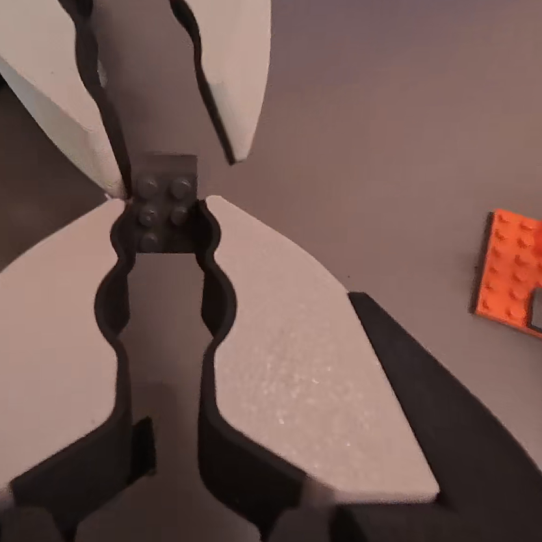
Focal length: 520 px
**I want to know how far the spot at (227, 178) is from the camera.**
approx. 22.3 cm

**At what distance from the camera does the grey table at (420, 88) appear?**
approx. 26.1 cm

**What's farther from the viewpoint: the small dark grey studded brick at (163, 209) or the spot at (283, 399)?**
the small dark grey studded brick at (163, 209)

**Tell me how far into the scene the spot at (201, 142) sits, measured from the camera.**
approx. 23.0 cm

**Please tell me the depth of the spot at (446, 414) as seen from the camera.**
approx. 8.1 cm

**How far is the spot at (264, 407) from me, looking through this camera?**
approx. 7.6 cm

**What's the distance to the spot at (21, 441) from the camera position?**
approx. 6.5 cm

